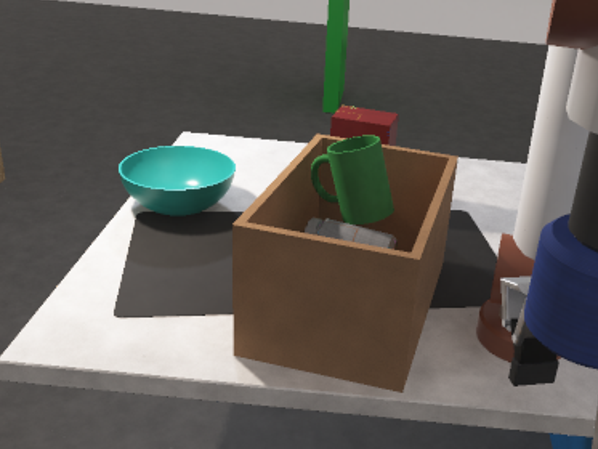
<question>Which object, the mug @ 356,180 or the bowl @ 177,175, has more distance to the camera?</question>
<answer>the bowl</answer>
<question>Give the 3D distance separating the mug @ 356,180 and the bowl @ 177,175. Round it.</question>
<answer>45 cm</answer>
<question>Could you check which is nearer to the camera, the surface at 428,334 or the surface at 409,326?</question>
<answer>the surface at 409,326</answer>
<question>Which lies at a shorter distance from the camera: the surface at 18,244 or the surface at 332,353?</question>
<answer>the surface at 332,353</answer>
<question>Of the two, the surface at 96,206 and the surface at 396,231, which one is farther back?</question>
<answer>the surface at 96,206</answer>
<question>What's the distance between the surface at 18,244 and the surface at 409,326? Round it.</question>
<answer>186 cm</answer>
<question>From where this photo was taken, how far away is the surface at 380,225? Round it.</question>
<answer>105 cm</answer>
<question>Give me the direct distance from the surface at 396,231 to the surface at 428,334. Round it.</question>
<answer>19 cm</answer>
